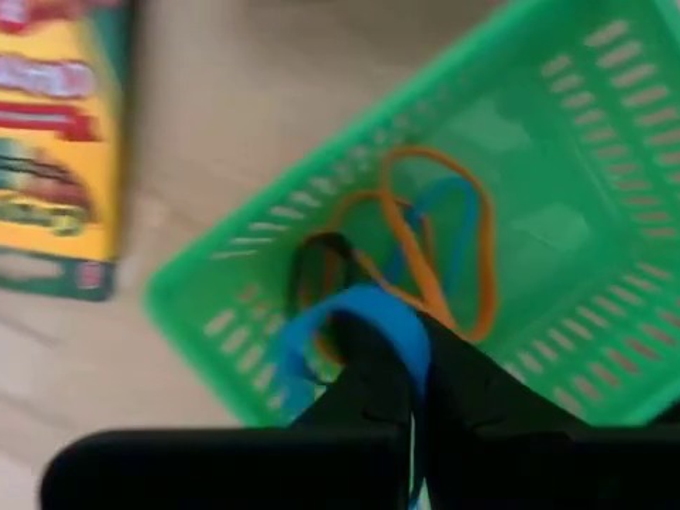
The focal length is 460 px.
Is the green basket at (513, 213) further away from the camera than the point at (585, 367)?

Yep.

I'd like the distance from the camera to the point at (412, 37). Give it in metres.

0.163 metres.

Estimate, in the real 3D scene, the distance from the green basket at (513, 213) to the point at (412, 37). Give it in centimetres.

7.4 centimetres.

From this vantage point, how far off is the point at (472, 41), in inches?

4.3 inches.

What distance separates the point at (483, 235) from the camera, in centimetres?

16.9 centimetres.

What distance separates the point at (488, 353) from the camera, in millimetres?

178 millimetres.

